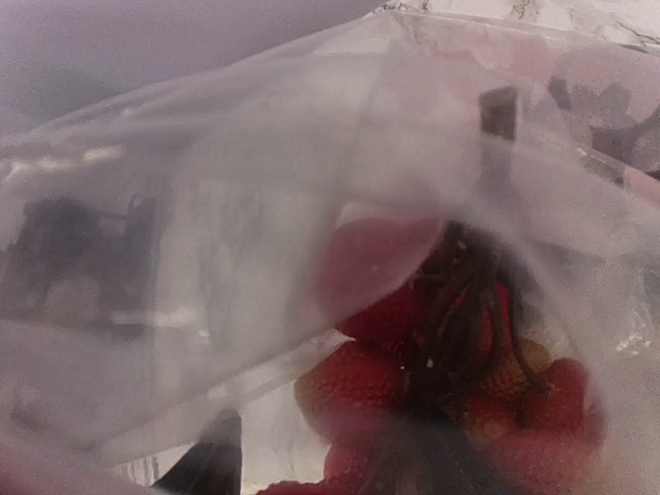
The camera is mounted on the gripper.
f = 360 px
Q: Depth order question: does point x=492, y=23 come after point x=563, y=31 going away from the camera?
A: yes
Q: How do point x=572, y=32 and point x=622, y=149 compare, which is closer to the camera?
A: Of point x=572, y=32 and point x=622, y=149, the lower depth value goes to point x=622, y=149.
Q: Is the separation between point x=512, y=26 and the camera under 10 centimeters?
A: no
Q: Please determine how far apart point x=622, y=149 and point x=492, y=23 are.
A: Point x=622, y=149 and point x=492, y=23 are 15.7 centimeters apart.
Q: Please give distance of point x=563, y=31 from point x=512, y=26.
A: The distance separating point x=563, y=31 and point x=512, y=26 is roughly 4.3 centimeters.
